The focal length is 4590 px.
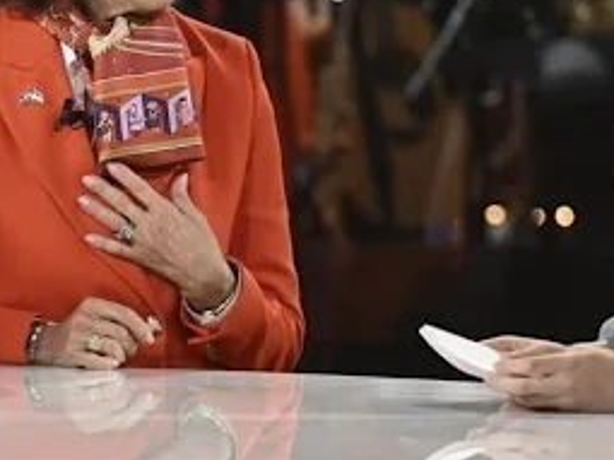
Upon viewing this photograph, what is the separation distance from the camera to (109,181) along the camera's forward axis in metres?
5.30

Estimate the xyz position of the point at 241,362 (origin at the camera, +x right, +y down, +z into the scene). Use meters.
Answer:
(-0.08, 0.15, 5.31)

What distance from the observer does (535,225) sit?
11893mm

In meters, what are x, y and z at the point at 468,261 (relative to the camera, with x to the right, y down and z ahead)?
(0.37, 0.07, 10.60)

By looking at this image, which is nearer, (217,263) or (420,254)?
(217,263)

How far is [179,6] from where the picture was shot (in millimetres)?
11627

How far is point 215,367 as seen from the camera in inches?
210

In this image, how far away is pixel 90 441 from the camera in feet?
11.9

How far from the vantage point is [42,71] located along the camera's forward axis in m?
5.39

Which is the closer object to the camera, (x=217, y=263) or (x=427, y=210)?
(x=217, y=263)

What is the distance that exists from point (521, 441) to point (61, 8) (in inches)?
75.9

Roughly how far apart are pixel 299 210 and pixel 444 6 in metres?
1.01

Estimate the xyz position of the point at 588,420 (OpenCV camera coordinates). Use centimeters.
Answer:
(24, 17, 399)

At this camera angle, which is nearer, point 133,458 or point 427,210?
point 133,458

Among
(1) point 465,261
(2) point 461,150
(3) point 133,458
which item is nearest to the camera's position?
(3) point 133,458

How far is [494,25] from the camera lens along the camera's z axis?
475 inches

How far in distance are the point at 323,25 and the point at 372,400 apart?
8830 millimetres

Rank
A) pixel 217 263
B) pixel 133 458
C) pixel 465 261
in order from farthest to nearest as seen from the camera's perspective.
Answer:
pixel 465 261
pixel 217 263
pixel 133 458

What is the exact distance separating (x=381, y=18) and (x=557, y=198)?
3.24 ft

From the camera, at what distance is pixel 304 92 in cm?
1630

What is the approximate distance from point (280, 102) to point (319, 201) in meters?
1.13

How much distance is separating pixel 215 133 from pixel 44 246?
0.96ft

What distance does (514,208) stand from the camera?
1216 cm
